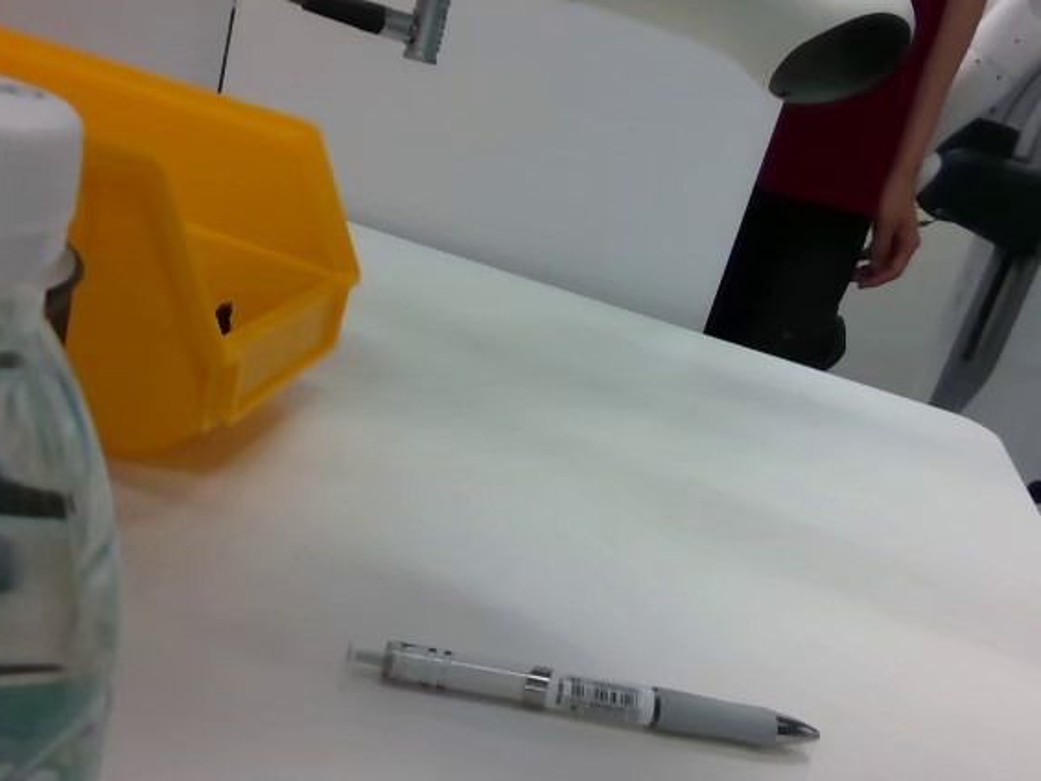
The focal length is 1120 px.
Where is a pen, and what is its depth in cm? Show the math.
Location: (581, 695)
Opposite edges: (348, 656), (816, 738)
Size in pixels = √((816 - 348)² + (738 - 656)²) = 475 px
True size ≈ 14.9 cm
Depth = focal length · true size / size in pixels = 1120 · 14.9 / 475 = 35.1 cm
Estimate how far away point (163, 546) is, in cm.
37.7
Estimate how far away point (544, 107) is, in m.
0.798
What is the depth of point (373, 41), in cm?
81.3
